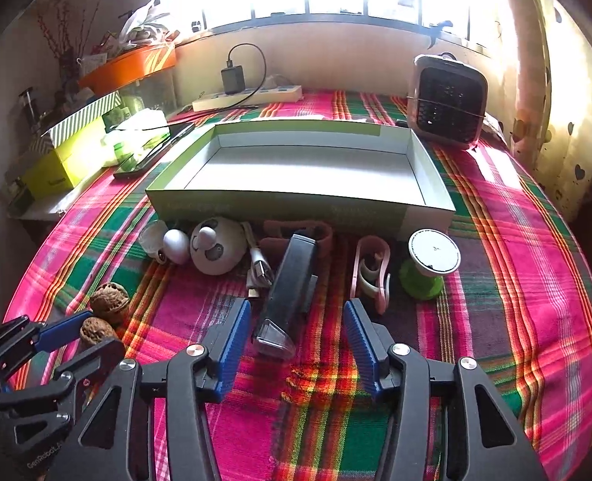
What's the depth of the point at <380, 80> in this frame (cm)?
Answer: ~47.1 cm
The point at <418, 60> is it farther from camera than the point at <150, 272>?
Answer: yes
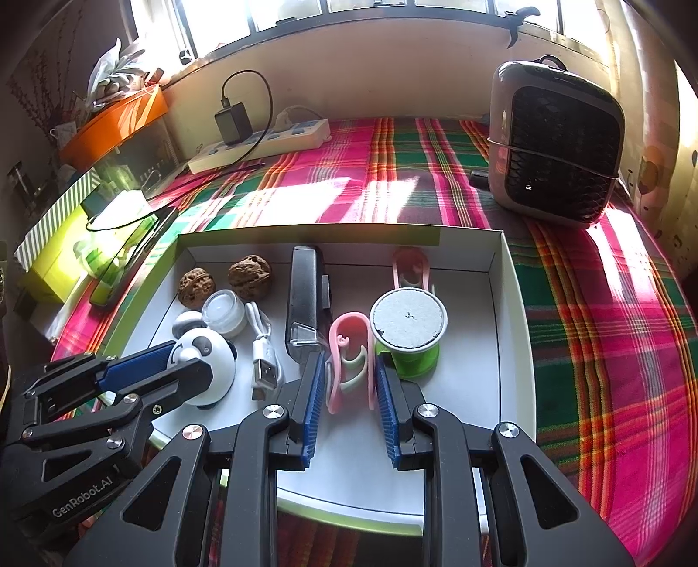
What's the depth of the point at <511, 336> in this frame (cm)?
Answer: ~11.2 cm
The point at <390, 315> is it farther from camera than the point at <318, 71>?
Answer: no
